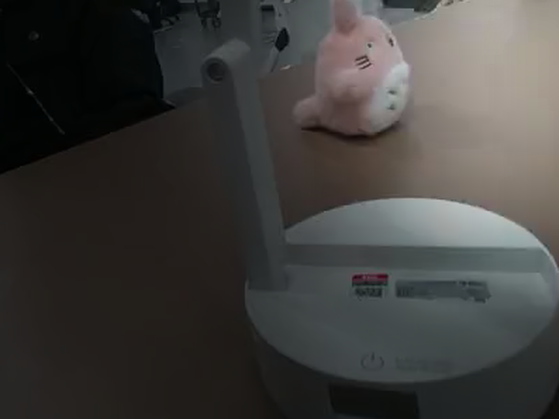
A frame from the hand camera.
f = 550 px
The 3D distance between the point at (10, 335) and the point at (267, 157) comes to 183 millimeters.
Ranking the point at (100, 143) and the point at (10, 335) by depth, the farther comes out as the point at (100, 143).
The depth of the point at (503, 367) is 172 millimeters.
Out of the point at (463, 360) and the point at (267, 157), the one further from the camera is the point at (267, 157).
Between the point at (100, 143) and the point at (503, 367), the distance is 470 millimeters.
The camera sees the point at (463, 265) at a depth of 220 millimeters.
